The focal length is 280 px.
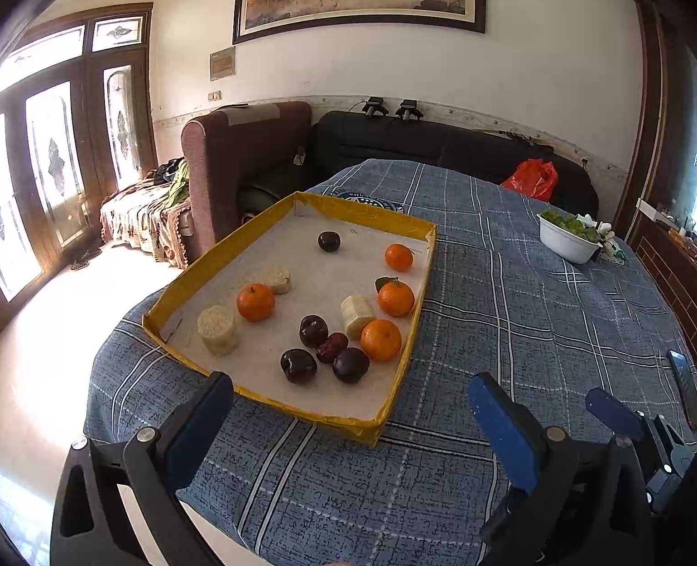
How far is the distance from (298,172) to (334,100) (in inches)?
28.03

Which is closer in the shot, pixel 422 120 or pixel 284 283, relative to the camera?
pixel 284 283

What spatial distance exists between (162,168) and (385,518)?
9.326 ft

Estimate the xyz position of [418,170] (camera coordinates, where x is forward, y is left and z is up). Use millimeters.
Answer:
(715, -193, 315)

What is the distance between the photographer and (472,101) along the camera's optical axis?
1.356 meters

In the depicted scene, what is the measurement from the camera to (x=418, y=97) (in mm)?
1471

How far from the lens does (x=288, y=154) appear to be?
5.336 ft

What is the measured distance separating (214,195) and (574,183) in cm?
201.4

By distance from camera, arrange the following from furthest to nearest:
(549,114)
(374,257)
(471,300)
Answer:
(549,114) → (374,257) → (471,300)

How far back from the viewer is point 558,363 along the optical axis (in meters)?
0.233

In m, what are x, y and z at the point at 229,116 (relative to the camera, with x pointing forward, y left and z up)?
(1.120, 0.592, 0.835)

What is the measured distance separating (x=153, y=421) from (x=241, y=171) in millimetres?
1459

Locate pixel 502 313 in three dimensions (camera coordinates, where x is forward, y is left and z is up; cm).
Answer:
(29.9, -18.7, -3.5)

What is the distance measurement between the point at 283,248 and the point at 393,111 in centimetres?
166.0

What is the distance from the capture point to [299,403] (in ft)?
0.651

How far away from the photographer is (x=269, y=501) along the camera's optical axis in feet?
0.432

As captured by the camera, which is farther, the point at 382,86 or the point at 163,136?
the point at 163,136

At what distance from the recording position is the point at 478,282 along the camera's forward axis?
1.130 ft

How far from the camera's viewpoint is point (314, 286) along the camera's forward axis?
31.2 centimetres

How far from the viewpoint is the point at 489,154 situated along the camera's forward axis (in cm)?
133.0

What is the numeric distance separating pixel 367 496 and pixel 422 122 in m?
1.787

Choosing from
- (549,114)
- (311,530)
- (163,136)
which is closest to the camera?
(311,530)
